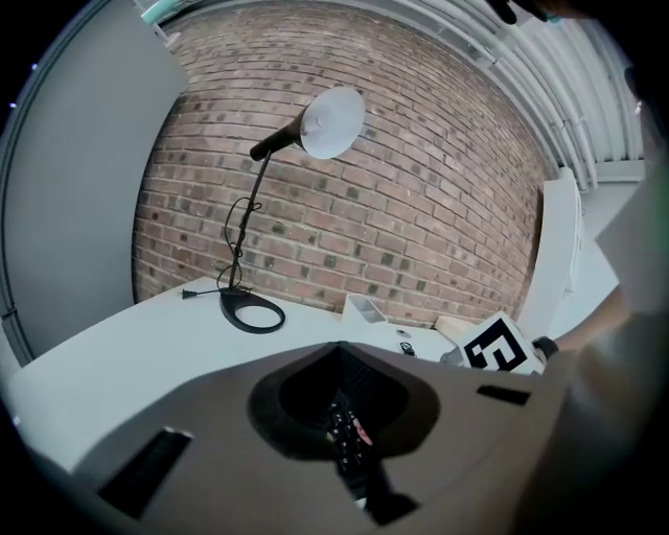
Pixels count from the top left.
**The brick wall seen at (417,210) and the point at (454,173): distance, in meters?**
0.264 meters.

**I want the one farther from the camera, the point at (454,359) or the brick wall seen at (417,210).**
The brick wall seen at (417,210).

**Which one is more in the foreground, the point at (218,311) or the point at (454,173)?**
The point at (218,311).

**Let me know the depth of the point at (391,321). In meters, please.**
0.587 meters.

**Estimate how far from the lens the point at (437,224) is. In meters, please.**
0.537 meters.

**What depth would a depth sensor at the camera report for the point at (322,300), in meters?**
0.537 meters.

